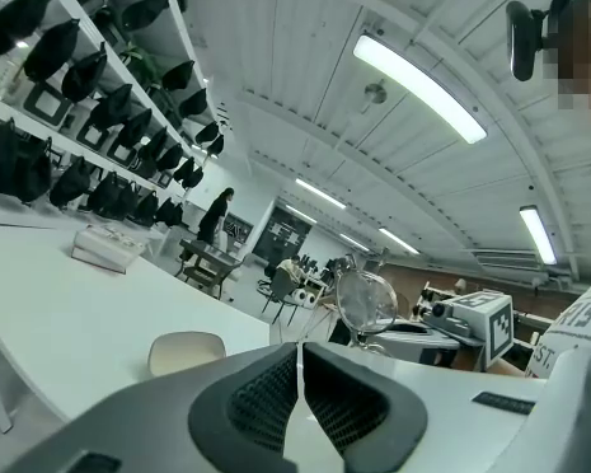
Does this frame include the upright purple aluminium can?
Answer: no
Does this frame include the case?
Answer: yes
